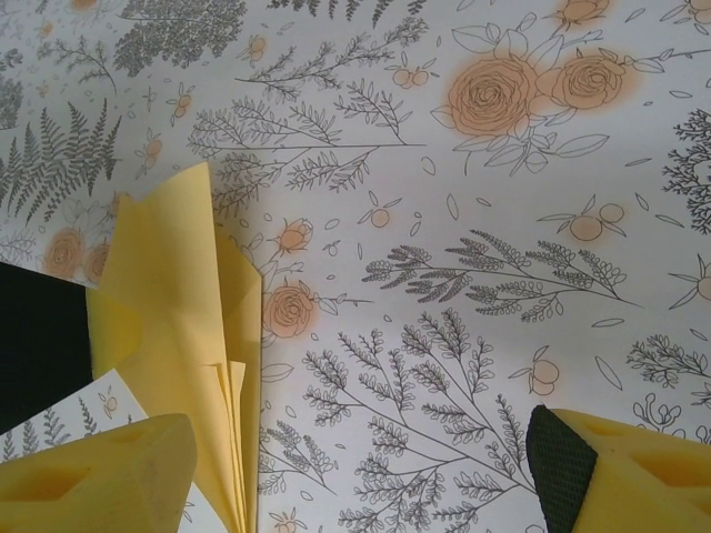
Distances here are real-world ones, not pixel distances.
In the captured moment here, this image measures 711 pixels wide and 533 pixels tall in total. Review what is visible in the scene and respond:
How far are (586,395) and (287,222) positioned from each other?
15.9 cm

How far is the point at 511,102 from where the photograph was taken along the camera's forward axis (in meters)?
0.199

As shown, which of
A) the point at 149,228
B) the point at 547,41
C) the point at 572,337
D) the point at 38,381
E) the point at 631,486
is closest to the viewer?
the point at 631,486

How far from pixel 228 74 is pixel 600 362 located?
10.28 inches

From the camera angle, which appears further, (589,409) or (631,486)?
(589,409)

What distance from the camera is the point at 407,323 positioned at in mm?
194

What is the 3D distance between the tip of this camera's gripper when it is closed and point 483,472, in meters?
0.100

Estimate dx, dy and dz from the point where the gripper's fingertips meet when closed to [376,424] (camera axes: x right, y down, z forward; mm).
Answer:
(6, 34, 95)

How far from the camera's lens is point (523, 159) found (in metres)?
0.191

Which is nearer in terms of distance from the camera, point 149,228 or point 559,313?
point 559,313

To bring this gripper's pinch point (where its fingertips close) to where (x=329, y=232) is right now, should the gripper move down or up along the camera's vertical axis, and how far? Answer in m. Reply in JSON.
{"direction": "up", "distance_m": 0.053}

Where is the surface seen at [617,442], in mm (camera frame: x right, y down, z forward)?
(44, 30, 73)

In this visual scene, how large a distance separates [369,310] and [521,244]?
0.073 meters

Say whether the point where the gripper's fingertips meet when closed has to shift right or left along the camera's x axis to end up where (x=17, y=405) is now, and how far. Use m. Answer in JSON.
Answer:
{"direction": "left", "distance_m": 0.114}

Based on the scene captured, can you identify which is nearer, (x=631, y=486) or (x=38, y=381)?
(x=631, y=486)

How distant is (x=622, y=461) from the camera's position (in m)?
0.067

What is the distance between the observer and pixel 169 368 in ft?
0.725

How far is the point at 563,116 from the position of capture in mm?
189

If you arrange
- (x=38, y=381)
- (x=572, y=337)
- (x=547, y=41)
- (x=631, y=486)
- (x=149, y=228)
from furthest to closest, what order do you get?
(x=149, y=228) > (x=547, y=41) > (x=572, y=337) > (x=38, y=381) > (x=631, y=486)

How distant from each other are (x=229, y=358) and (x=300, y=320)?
43 millimetres

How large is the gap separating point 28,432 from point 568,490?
1.043 feet

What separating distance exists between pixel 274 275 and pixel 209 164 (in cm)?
8.9

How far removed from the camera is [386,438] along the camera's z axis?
186 millimetres

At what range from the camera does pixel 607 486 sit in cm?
6.8

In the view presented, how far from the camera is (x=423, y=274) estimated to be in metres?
0.196

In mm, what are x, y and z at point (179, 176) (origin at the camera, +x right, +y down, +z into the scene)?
(-92, -46, 221)

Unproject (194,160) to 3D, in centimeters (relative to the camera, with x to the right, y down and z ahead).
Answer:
(-10.2, -6.6, 26.8)
